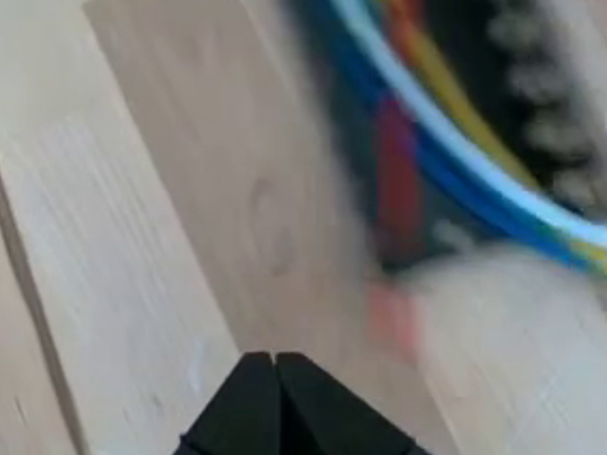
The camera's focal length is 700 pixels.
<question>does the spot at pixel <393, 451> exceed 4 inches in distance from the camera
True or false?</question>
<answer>false</answer>
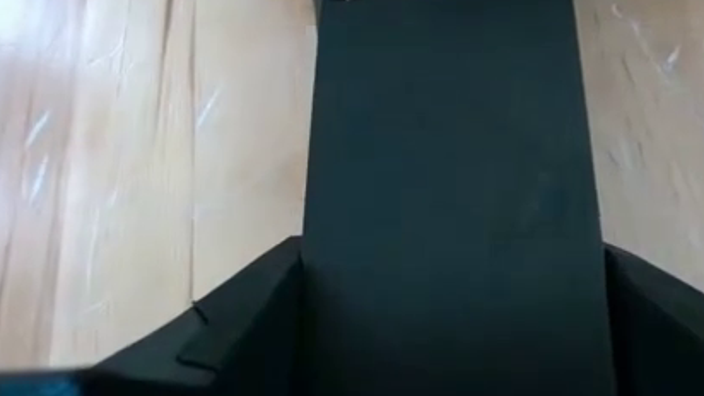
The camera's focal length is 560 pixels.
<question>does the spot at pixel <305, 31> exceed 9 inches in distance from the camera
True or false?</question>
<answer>false</answer>
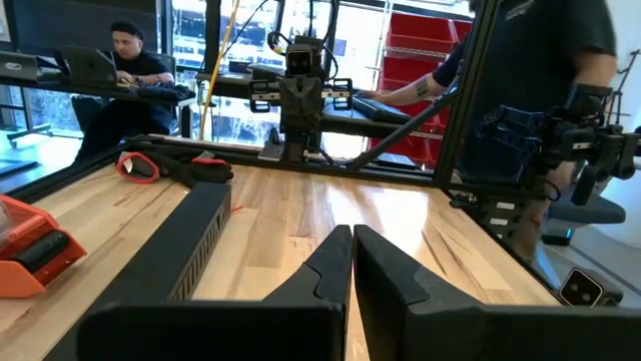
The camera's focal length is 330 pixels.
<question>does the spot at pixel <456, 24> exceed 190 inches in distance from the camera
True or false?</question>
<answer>false</answer>
